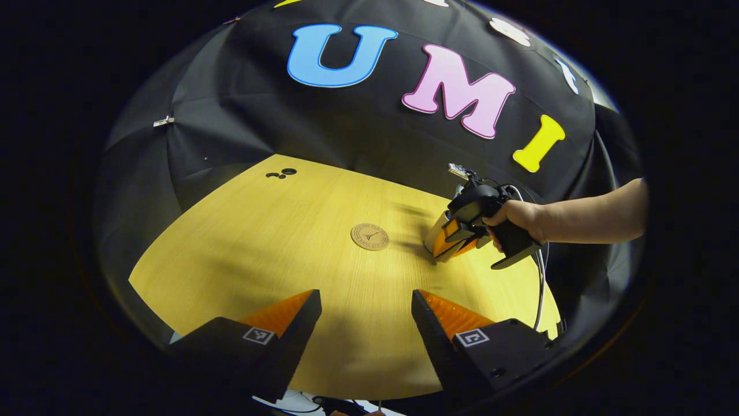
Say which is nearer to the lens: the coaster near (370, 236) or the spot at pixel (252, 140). I'd say the coaster near (370, 236).
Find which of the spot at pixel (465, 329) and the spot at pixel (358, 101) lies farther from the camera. The spot at pixel (358, 101), I'd say.
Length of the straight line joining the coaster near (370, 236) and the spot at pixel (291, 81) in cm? About 58.5 cm apart.
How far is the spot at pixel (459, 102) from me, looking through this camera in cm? Estimated at 43.5 cm.
